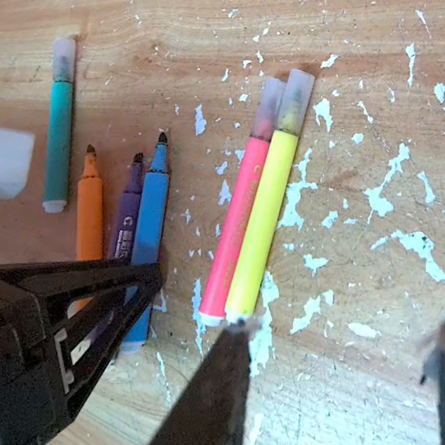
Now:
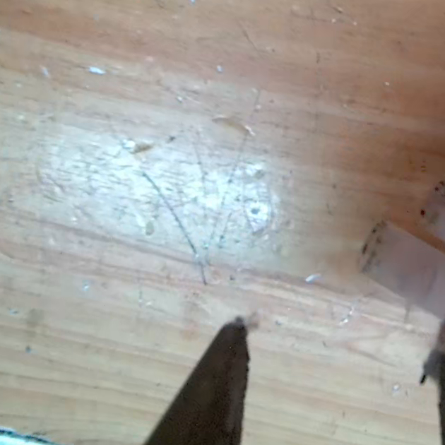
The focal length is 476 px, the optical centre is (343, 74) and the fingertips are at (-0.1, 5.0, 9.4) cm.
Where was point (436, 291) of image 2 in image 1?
out of view
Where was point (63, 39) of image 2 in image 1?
[387, 379]
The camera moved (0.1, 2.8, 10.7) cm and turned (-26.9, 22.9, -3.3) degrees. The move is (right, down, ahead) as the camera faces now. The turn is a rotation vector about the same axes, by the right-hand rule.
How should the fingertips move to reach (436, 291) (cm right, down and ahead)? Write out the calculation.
In image 1: out of view, so can't triangulate
Depth by eye ≈ 13.9 cm
Right of the camera ≈ 2.7 cm
Down from the camera ≈ 6.0 cm
From the fingertips = (right, down, depth) − fingertips = (2.7, 6.0, 13.9) − (-0.1, 5.0, 9.4) = (2.8, 1.0, 4.5) cm
Between the fingers? no
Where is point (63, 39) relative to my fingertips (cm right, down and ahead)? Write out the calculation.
In image 1: (387, 379)
Lens distortion: small
Without the rotation = (387, 379) rotated by (26.9, -22.9, 3.3) degrees = (187, 123)
Parallax in x = 187 − 63 = 124 px
Pixels from centre = 187 − 343 = -156 px
Depth = (focal length × move right − pixels from centre × move ahead) ÷ parallax = (476 × 0.1 − (-156) × 10.7) ÷ 124 = (47.6 − (-1669.2)) ÷ 124 = 1716.8 ÷ 124 = 13.8 cm
Right of the camera = (x − centre x) × depth ÷ focal length = (63 − 343) × 13.8 ÷ 476 = -8.1 cm
Down from the camera = (y − centre y) × depth ÷ focal length = (39 − 74) × 13.8 ÷ 476 = -1.0 cm
From the fingertips = (right, down, depth) − fingertips = (-8.1, -1.0, 13.8) − (-0.1, 5.0, 9.4) = (-8.0, -6.0, 4.4) cm
Between the fingers? no
